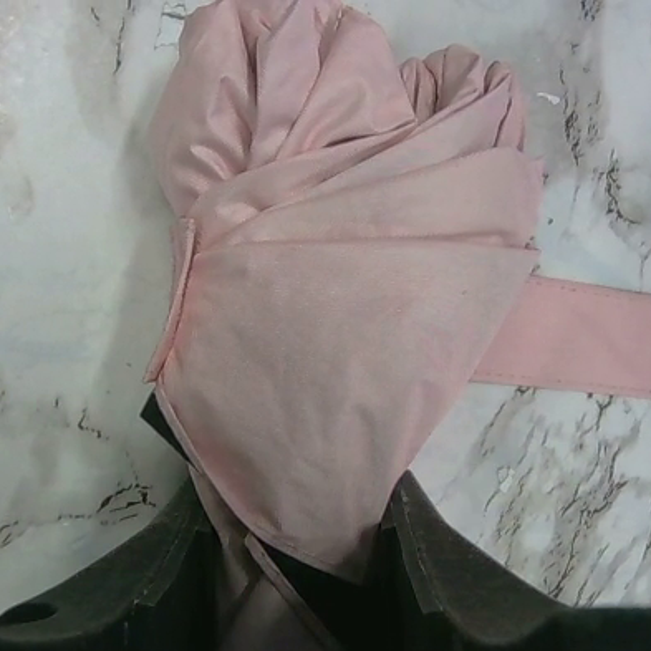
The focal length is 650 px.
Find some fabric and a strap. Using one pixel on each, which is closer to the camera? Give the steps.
Fabric: at (355, 194), depth ≈ 11.1 cm
Strap: at (583, 338), depth ≈ 18.4 cm
Depths: 11.1 < 18.4
Closer to the camera: fabric
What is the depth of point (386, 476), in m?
0.111
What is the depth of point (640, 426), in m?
0.195
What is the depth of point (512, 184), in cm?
11.9
